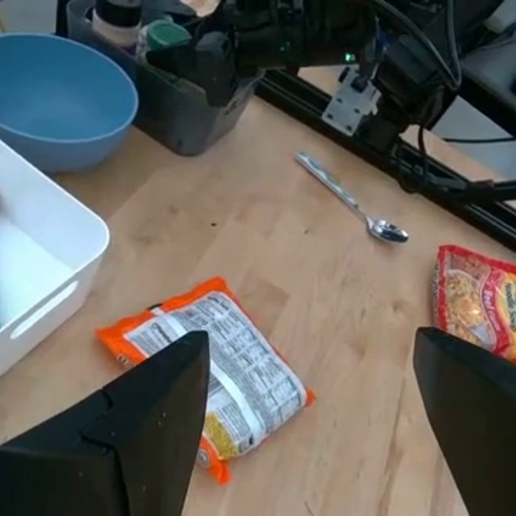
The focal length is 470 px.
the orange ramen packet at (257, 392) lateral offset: Left 1.8 cm
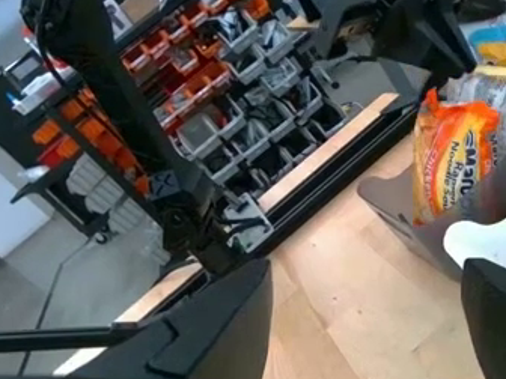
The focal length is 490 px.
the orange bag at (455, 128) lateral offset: Right 10.6 cm
